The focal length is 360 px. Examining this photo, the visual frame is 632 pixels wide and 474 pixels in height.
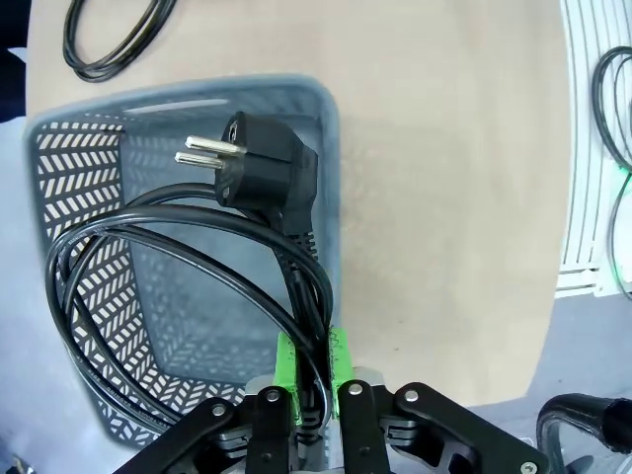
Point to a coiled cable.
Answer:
(202, 216)

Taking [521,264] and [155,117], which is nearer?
[155,117]

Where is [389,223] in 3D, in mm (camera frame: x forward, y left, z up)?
(318, -67, 16)

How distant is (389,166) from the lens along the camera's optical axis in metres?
0.30

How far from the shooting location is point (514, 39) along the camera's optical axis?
26.0 centimetres

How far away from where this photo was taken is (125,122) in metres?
0.27

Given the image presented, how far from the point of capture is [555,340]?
3.532 feet

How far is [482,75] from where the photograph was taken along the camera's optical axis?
0.27 metres

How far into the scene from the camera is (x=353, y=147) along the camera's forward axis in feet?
0.99

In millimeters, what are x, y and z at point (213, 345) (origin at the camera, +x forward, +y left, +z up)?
(362, 109, -110)

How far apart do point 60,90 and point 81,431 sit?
7.464 feet

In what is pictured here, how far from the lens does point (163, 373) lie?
1.217ft

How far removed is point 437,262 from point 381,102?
0.513 feet

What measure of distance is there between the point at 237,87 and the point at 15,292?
5.797 ft

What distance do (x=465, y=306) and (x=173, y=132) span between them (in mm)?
330

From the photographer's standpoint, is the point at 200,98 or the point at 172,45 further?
the point at 172,45

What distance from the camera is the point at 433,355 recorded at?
1.172 ft

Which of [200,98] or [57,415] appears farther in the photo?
[57,415]
